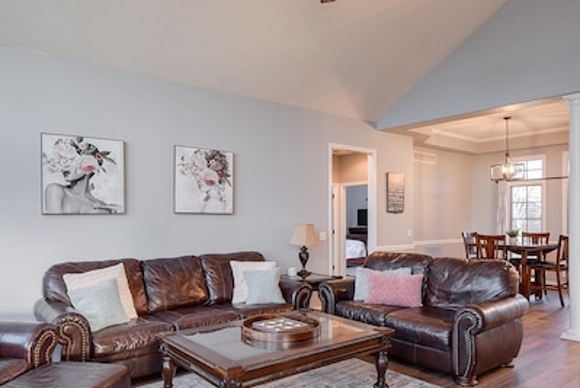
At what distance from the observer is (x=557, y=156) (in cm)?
787

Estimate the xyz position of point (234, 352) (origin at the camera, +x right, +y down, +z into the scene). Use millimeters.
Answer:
(-349, 1005, 2616)

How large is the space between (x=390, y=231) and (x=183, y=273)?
3.62 m

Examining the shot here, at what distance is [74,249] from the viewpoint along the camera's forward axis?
13.0 ft

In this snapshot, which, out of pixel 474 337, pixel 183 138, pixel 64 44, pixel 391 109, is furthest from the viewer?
pixel 391 109

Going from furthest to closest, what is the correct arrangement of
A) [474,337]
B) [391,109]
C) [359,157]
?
[359,157] → [391,109] → [474,337]

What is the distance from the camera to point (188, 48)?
433 cm

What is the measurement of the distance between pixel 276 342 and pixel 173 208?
2.32 metres

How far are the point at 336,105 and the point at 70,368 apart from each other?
14.8 feet

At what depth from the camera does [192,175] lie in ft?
15.5

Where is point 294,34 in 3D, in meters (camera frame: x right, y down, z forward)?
(0.05, -1.67, 4.57)

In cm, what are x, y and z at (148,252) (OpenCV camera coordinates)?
(-148, 62, 441)

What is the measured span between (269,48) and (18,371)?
3.67m

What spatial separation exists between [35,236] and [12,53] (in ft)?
5.27

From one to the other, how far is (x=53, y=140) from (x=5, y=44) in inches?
33.8

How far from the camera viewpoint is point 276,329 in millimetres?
2920

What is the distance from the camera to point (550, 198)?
26.1 feet

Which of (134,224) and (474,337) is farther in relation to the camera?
(134,224)

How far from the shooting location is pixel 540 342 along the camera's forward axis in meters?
4.44

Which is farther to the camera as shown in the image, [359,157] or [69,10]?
[359,157]

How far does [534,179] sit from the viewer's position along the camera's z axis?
821cm

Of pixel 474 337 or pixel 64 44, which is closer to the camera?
pixel 474 337

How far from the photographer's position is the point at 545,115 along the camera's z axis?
21.8 ft
